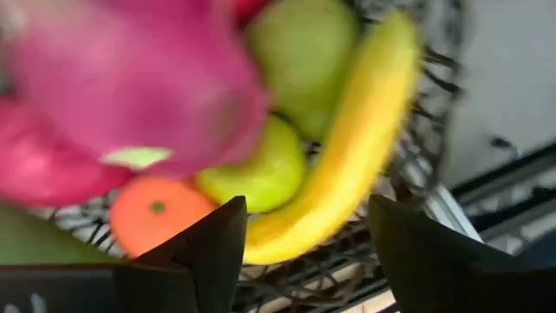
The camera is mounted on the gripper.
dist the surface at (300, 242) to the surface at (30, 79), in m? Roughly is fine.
0.15
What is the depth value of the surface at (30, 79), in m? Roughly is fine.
0.11
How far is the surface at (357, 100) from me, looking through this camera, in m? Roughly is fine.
0.15
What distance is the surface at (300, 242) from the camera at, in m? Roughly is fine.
0.17
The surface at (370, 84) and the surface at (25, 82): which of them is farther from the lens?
surface at (370, 84)
